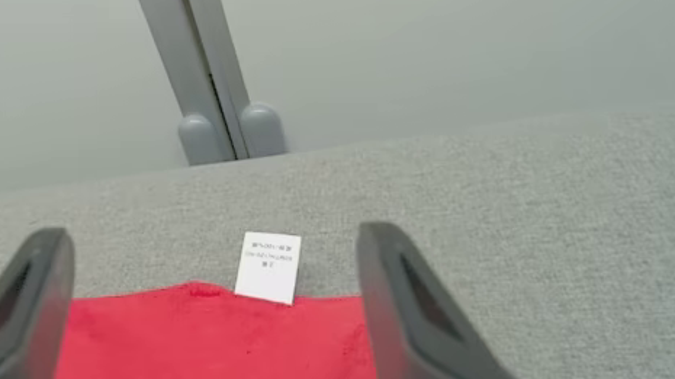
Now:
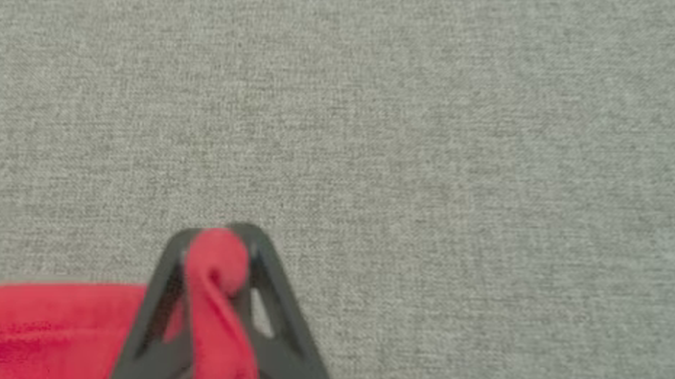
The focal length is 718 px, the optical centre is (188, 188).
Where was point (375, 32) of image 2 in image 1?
[503, 294]
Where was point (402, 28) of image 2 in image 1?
[524, 289]
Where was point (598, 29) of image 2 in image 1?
out of view
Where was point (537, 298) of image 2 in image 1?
out of view
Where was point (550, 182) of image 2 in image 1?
out of view
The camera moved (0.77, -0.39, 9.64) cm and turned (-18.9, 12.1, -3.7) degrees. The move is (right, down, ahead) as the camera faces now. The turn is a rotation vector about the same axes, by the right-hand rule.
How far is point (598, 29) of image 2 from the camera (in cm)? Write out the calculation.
Match in image 1: out of view, so can't triangulate
Depth ≈ 22.5 cm
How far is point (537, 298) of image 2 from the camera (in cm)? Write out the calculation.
Match in image 1: out of view, so can't triangulate
Depth ≈ 17.6 cm
